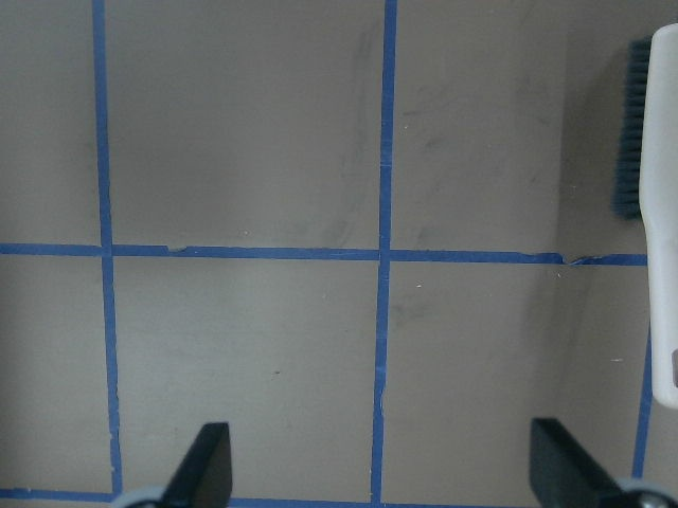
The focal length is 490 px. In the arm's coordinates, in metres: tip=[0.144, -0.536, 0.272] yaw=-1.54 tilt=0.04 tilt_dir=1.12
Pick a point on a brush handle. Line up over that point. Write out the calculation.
Brush handle: pixel (660, 124)
Where the gripper would land: (367, 296)
Error right in the picture ≈ 0.216 m
Error up in the picture ≈ 0.134 m
Picture right, in the arm's axes = (cos(yaw), sin(yaw)) = (cos(-1.54), sin(-1.54)) = (0.031, -1.000)
Picture up, in the arm's axes = (-sin(yaw), cos(yaw)) = (1.000, 0.031)
Move = error right · picture right + error up · picture up = 0.216 · (0.031, -1.000) + 0.134 · (1.000, 0.031) = (0.141, -0.212) m
Goal = tip + move = (0.144, -0.536) + (0.141, -0.212) = (0.285, -0.748) m
Length of the move = √(0.141² + (-0.212)²) = 0.255 m
Lined up before the move (within 0.02 m)? 0.255 ≥ 0.02, so no
